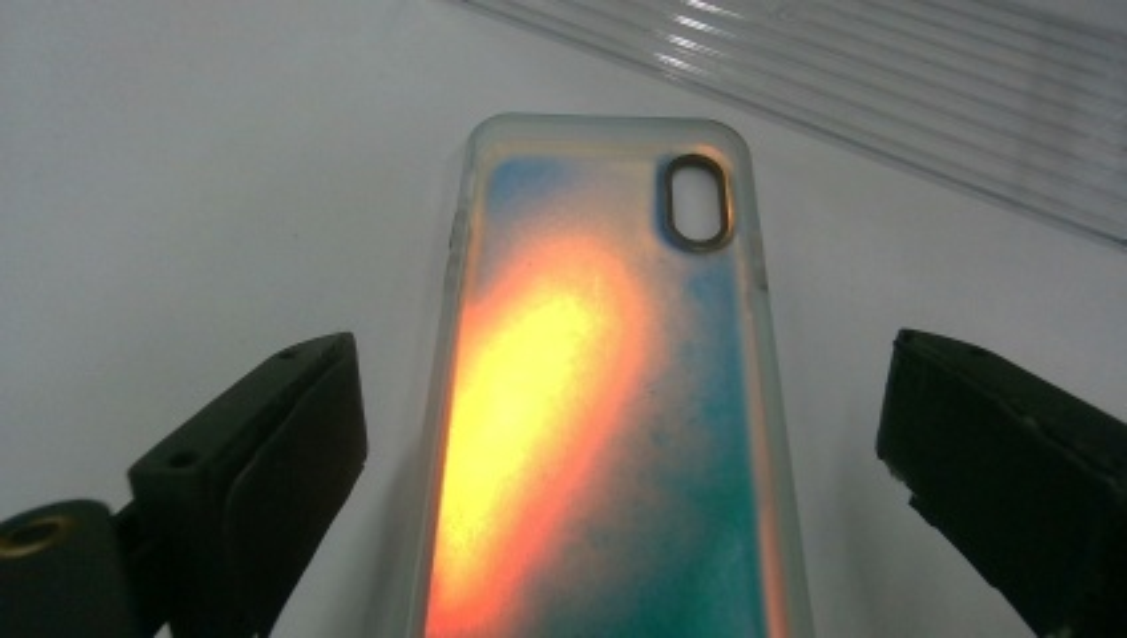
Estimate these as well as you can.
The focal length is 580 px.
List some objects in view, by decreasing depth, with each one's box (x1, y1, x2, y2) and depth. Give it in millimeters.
- clear ribbed plastic sheet: [462, 0, 1127, 247]; 176 mm
- iridescent phone case: [412, 114, 811, 638]; 123 mm

